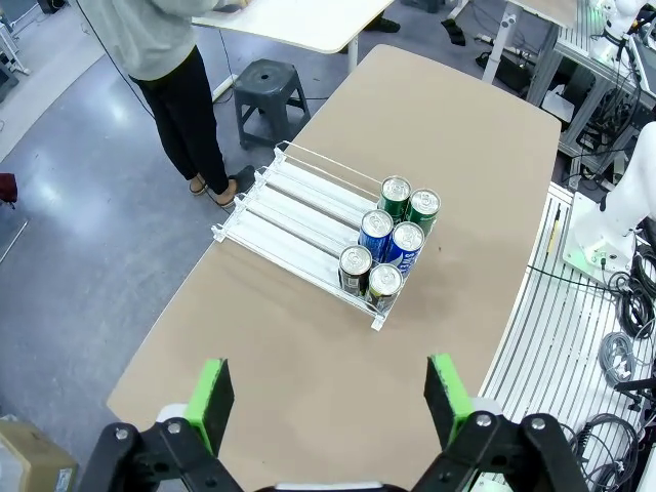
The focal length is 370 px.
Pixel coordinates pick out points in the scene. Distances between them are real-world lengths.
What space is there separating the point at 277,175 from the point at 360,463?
602 millimetres

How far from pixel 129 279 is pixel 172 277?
0.806 feet

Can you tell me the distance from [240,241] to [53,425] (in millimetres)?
1623

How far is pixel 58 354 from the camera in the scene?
148.4 centimetres

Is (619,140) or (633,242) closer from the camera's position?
(633,242)

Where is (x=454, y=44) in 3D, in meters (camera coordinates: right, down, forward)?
(0.938, -1.525, 2.364)

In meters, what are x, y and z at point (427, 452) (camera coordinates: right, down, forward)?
(0.172, 0.356, 0.559)

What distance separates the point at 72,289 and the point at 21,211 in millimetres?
881

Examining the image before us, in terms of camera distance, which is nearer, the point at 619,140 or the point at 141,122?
the point at 619,140

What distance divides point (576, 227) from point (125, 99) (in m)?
2.740

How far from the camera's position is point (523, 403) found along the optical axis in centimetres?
70.3

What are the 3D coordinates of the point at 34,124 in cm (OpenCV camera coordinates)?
(-244.7, -102.6, 222.8)

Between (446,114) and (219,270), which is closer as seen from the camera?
(219,270)

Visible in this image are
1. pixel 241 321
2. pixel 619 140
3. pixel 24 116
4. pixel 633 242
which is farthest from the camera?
pixel 24 116

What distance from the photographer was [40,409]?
135.0cm

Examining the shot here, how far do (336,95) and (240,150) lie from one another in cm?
120.0

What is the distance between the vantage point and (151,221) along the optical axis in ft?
5.879

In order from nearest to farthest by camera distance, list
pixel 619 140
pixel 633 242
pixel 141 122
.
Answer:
pixel 633 242 < pixel 619 140 < pixel 141 122

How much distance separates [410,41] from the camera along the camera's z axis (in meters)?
2.373

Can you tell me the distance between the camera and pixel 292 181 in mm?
785

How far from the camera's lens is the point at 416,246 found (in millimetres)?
569

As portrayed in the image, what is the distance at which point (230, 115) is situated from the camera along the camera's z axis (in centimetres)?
209.6

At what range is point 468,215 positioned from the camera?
74.9cm
